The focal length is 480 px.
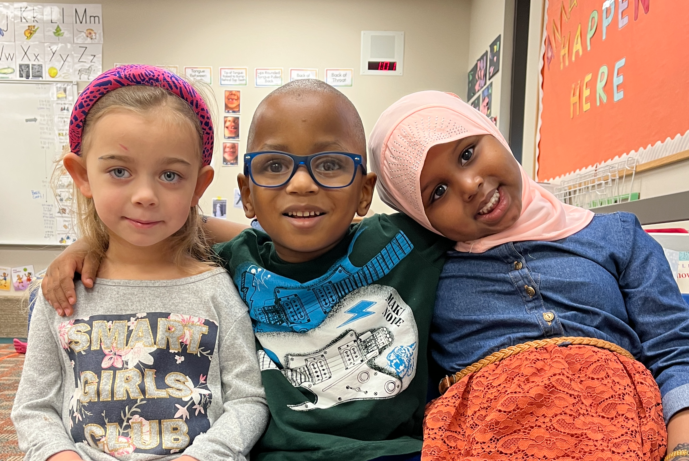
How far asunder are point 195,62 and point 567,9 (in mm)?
2720

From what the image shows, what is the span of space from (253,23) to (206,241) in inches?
126

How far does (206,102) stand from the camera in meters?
1.00

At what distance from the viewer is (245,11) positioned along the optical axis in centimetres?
379

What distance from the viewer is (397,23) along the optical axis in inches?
149

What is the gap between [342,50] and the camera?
12.5 ft

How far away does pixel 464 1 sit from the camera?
376 cm

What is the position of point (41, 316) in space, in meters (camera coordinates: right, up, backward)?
(-0.55, -0.16, -0.87)

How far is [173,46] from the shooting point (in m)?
3.81

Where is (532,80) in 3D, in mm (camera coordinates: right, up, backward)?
(1095, 873, -2801)

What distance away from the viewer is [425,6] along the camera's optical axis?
3773 mm

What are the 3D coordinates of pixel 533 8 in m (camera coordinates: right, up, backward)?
(1.09, 1.29, -2.79)

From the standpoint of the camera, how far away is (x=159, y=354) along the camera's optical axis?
833 millimetres

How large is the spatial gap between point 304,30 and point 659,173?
9.53 ft

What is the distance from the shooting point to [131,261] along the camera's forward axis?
945mm

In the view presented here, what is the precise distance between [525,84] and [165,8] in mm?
2780

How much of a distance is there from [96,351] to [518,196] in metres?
0.81

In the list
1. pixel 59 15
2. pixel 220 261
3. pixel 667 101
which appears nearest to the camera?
pixel 220 261

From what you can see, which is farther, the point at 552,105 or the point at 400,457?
the point at 552,105

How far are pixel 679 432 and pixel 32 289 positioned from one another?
46.9 inches

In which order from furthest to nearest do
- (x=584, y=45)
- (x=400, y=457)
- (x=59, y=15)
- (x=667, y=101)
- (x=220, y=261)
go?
(x=59, y=15) > (x=584, y=45) > (x=667, y=101) > (x=220, y=261) > (x=400, y=457)

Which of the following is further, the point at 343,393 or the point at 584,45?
the point at 584,45

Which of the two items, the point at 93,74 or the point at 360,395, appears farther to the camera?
the point at 93,74
